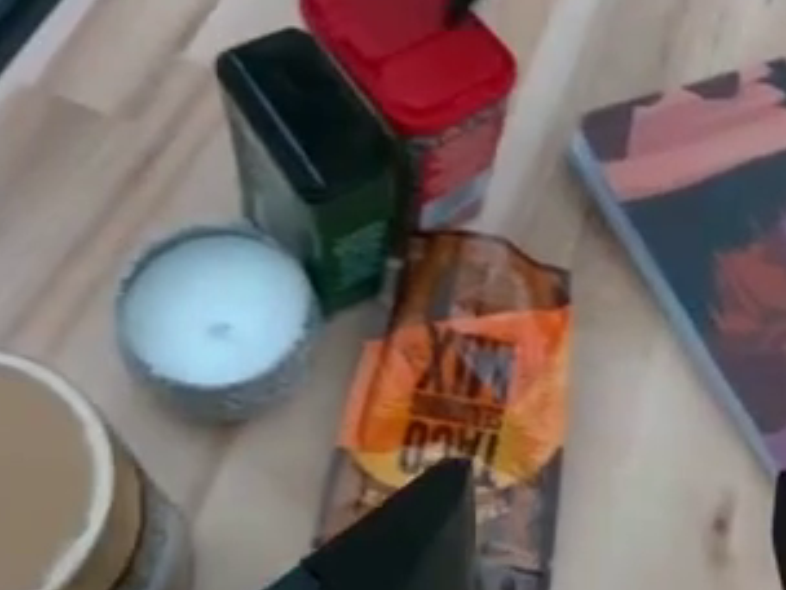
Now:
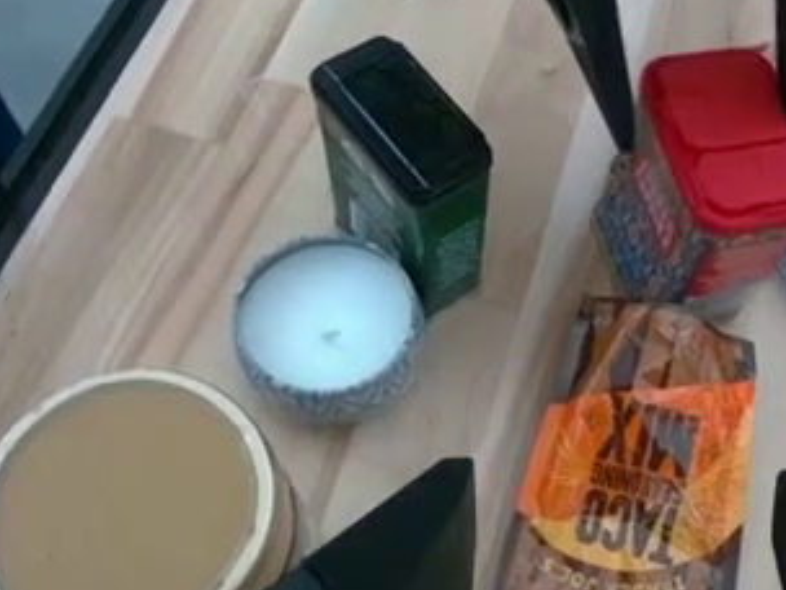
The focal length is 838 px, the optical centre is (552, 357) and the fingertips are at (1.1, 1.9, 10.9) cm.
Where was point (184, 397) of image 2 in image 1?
[25, 382]
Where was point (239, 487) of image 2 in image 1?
[76, 481]
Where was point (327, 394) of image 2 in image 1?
[209, 389]
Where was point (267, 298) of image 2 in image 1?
[155, 286]
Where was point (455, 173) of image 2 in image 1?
[355, 174]
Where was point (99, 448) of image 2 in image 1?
out of view
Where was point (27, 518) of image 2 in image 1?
out of view
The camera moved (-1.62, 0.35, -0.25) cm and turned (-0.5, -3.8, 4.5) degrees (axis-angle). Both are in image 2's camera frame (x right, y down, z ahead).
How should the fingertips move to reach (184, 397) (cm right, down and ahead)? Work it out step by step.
Match in image 1: (25, 382)
Lens distortion: small
Corrected for the turn = (25, 382) rotated by (0.5, 3.8, -4.5) degrees = (103, 411)
Parallax in x = 103 − 184 = -81 px
Pixels from centre = 103 − 552 = -449 px
Depth = (focal length × move right − pixels from centre × move ahead) ÷ parallax = (838 × (-1.62) − (-449) × (-0.25)) ÷ (-81) = (-1357.56 − 112.25) ÷ (-81) = -1469.81 ÷ (-81) = 18.1 cm
Right of the camera = (x − centre x) × depth ÷ focal length = (184 − 552) × 18.1 ÷ 838 = -7.9 cm
Down from the camera = (y − centre y) × depth ÷ focal length = (397 − 357) × 18.1 ÷ 838 = 0.9 cm
Offset = (right, down, depth) − fingertips = (-7.9, 0.9, 18.1) − (1.1, 1.9, 10.9) = (-9.0, -1.0, 7.2) cm
Between the fingers? no
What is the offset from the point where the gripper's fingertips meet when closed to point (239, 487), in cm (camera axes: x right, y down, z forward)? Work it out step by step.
Match in image 1: (76, 481)
Lens distortion: small
Corrected for the turn = (76, 481) rotated by (0.5, 3.8, -4.5) degrees = (158, 503)
Parallax in x = 158 − 239 = -81 px
Pixels from centre = 158 − 552 = -394 px
Depth = (focal length × move right − pixels from centre × move ahead) ÷ parallax = (838 × (-1.62) − (-394) × (-0.25)) ÷ (-81) = (-1357.56 − 98.5) ÷ (-81) = -1456.06 ÷ (-81) = 18.0 cm
Right of the camera = (x − centre x) × depth ÷ focal length = (239 − 552) × 18.0 ÷ 838 = -6.7 cm
Down from the camera = (y − centre y) × depth ÷ focal length = (487 − 357) × 18.0 ÷ 838 = 2.8 cm
Offset = (right, down, depth) − fingertips = (-6.7, 2.8, 18.0) − (1.1, 1.9, 10.9) = (-7.8, 0.9, 7.1) cm
Between the fingers? no
